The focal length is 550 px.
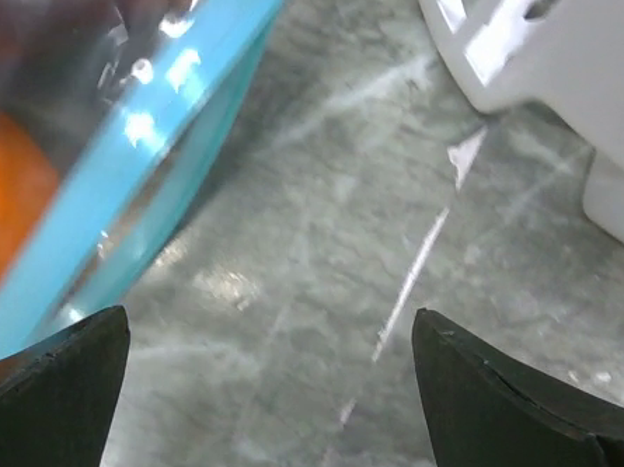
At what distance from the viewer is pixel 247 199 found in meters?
0.202

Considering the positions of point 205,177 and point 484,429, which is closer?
point 484,429

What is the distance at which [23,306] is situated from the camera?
5.51 inches

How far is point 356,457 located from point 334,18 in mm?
165

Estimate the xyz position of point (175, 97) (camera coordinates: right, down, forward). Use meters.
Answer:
(-0.034, -0.033, 0.136)

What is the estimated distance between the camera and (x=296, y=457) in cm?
18.5

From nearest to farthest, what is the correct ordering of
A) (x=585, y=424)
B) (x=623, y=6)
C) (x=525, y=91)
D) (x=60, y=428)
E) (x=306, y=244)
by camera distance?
(x=585, y=424) < (x=60, y=428) < (x=623, y=6) < (x=525, y=91) < (x=306, y=244)

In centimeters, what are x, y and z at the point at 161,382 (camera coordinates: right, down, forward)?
(-5.2, 5.1, 18.5)

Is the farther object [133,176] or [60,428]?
[133,176]

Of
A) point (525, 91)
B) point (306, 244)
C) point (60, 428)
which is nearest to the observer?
point (60, 428)

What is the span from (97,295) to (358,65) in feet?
0.426

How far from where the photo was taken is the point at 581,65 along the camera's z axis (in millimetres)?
147

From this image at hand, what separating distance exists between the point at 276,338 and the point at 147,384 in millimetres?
47

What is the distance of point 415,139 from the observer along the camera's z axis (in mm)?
214

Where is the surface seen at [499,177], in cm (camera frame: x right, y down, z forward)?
(7.1, -2.1, 21.4)

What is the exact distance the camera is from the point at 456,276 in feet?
0.670

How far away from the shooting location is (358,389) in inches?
7.56

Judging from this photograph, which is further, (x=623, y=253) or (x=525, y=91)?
(x=623, y=253)

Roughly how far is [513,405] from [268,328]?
119mm

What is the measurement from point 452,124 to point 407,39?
0.038 meters

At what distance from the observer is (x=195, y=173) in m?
0.190

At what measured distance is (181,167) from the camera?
7.37 inches

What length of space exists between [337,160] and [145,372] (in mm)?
103
